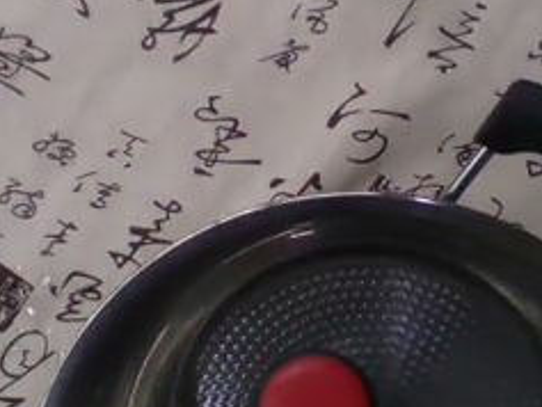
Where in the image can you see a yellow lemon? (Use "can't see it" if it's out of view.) can't see it
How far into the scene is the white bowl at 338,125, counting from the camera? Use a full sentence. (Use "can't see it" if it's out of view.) can't see it
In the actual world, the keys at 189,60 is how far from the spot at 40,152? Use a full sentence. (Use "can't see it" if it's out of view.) can't see it
